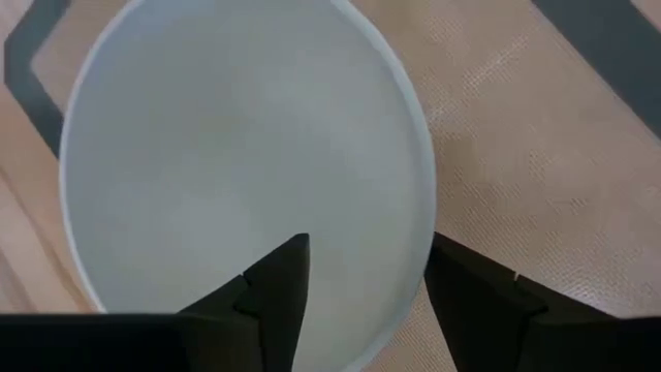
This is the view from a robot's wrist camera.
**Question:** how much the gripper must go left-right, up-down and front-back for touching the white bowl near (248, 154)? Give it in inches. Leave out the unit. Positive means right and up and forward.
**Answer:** (-2.0, 0.6, 2.3)

